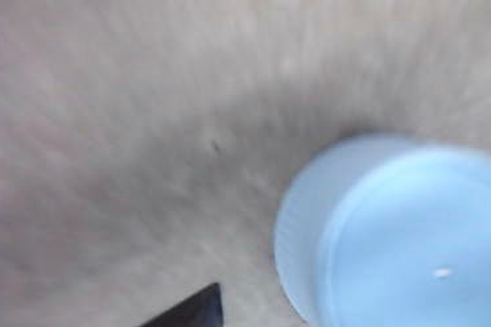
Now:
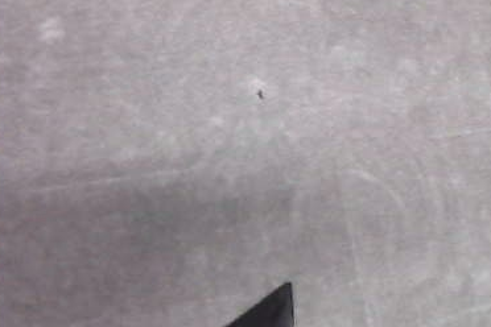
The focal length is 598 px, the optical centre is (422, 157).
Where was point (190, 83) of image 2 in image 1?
[142, 158]
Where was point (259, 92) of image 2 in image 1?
[216, 145]
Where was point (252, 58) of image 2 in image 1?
[198, 109]
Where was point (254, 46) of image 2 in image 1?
[196, 95]
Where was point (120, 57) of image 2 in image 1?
[64, 153]
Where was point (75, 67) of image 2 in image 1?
[24, 179]
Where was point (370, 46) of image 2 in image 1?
[324, 52]
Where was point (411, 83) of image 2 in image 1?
[380, 80]
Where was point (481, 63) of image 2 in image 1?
[458, 29]
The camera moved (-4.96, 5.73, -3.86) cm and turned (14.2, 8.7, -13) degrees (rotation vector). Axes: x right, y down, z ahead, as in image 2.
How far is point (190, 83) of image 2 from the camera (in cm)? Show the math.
Same point in image 1: (142, 158)
Lens distortion: small
Without the rotation = (142, 158) rotated by (-14.2, -8.7, 13) degrees = (6, 233)
Shift in x = 6 - 190 = -184 px
Pixels from centre = 6 - 422 = -416 px
Depth = (focal length * move right - pixels from centre * move ahead) / shift = (598 * (-4.96) - (-416) * (-3.86)) / (-184) = (-2966.08 - 1605.76) / (-184) = -4571.84 / (-184) = 24.8 cm
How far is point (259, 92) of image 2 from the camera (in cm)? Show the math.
Same point in image 1: (216, 145)
Lens distortion: small
Without the rotation = (216, 145) rotated by (-14.2, -8.7, 13) degrees = (95, 237)
Shift in x = 95 - 259 = -164 px
Pixels from centre = 95 - 422 = -327 px
Depth = (focal length * move right - pixels from centre * move ahead) / shift = (598 * (-4.96) - (-327) * (-3.86)) / (-164) = (-2966.08 - 1262.22) / (-164) = -4228.3 / (-164) = 25.8 cm
